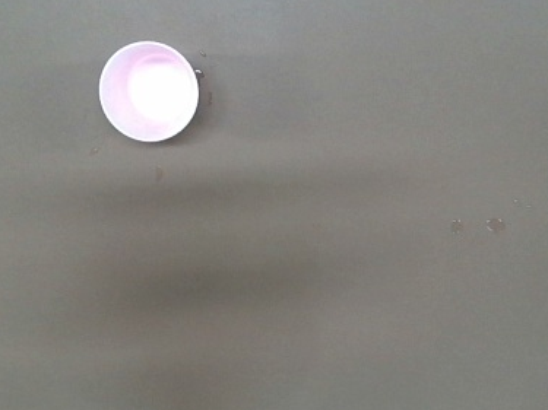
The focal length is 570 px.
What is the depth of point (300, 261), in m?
0.571
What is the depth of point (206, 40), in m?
0.504
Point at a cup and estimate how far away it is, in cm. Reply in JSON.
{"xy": [149, 92], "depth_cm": 46.9}
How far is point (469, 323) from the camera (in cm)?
60.1
